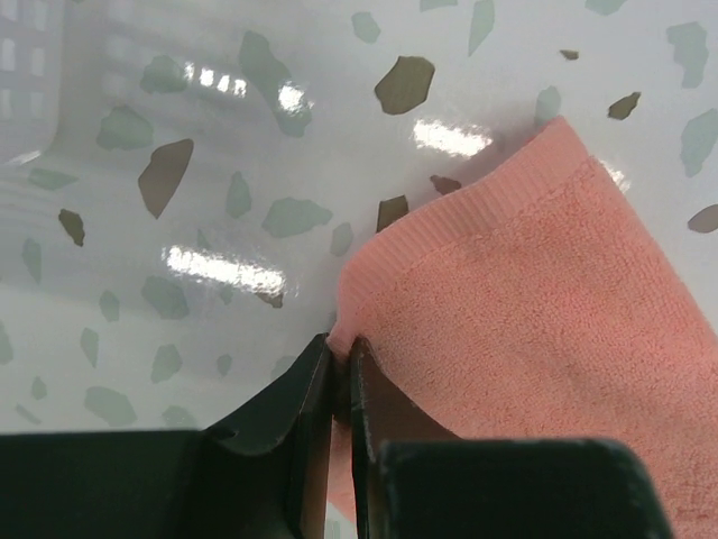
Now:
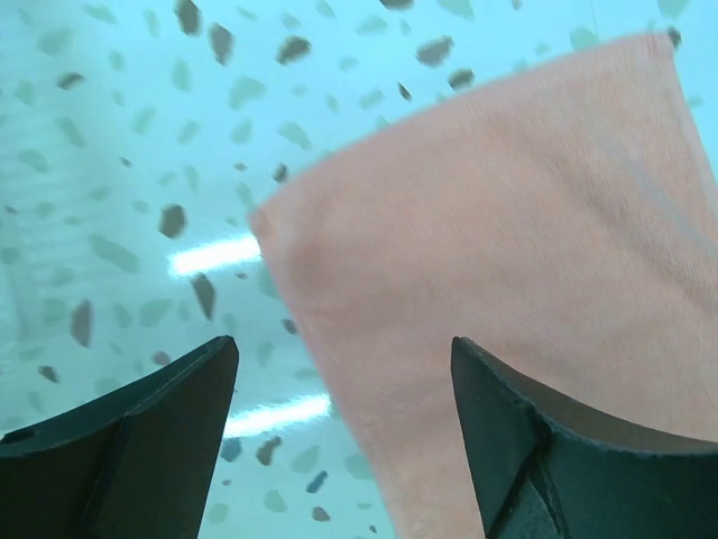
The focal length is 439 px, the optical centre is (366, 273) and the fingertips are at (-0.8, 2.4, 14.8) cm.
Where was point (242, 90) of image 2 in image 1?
out of view
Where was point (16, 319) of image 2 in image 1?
[56, 113]
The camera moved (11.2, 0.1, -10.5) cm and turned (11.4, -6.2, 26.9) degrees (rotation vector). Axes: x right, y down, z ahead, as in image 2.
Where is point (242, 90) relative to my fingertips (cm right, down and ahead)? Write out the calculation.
Match in image 1: out of view, so can't triangulate
Depth by eye: about 23.9 cm
Right of the camera = (x - centre x) * depth / focal length = (242 - 366) * 23.9 / 439 = -6.8 cm
Down from the camera = (y - centre y) * depth / focal length = (90 - 273) * 23.9 / 439 = -10.0 cm
From the fingertips = (right, down, depth) - fingertips = (-6.8, -10.0, 23.9) - (-0.8, 2.4, 14.8) = (-6.0, -12.4, 9.1) cm
Is that point where the fingertips would close? no
